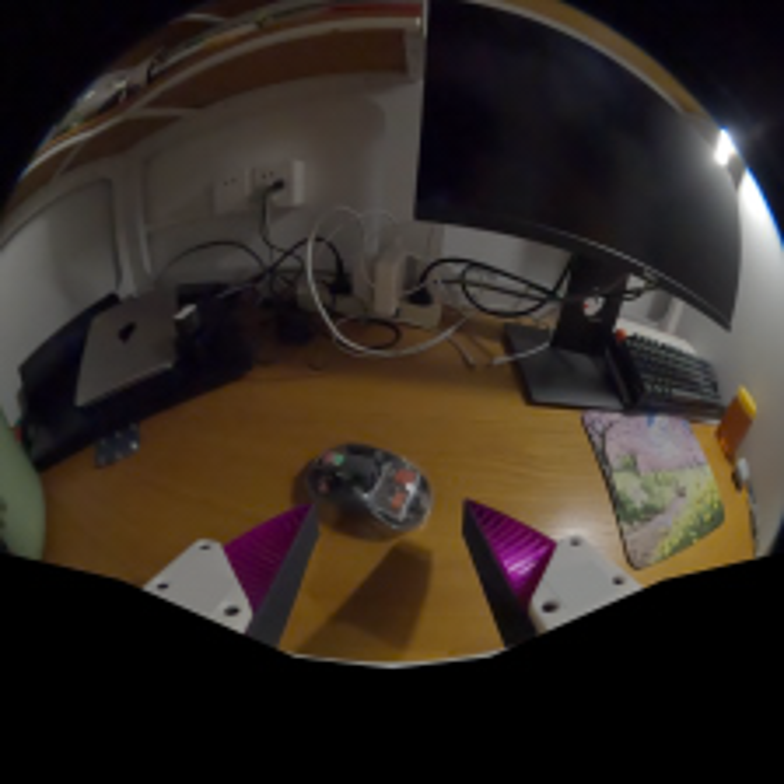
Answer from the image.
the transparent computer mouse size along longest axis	9.4 centimetres
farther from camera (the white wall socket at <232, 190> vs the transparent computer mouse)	the white wall socket
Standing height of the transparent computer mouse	3.3 centimetres
